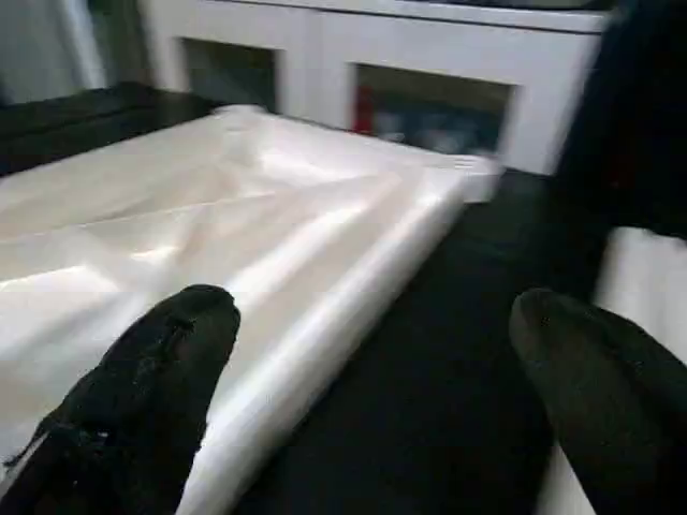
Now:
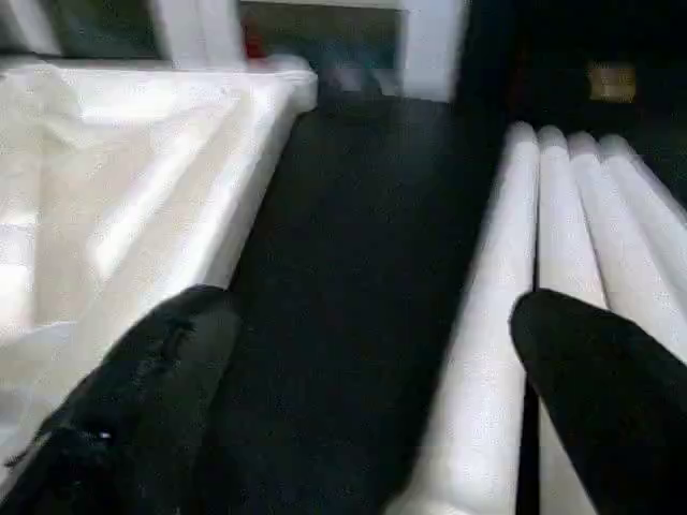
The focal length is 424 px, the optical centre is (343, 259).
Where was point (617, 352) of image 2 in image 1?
on the gripper
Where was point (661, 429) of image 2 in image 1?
on the gripper
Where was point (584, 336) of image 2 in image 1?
on the gripper
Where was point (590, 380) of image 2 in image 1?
on the gripper
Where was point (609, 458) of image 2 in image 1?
on the gripper
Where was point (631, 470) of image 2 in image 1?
on the gripper
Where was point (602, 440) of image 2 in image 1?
on the gripper
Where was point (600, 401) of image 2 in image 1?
on the gripper
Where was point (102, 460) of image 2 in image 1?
on the gripper
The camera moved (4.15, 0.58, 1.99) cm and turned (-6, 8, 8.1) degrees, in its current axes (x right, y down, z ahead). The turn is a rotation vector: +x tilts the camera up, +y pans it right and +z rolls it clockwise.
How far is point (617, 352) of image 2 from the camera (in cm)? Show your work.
Same point in image 1: it moves with the camera, so can't triangulate
Depth by eye: about 7.3 cm
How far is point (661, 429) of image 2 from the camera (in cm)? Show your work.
Same point in image 1: it moves with the camera, so can't triangulate
Depth by eye: about 6.4 cm
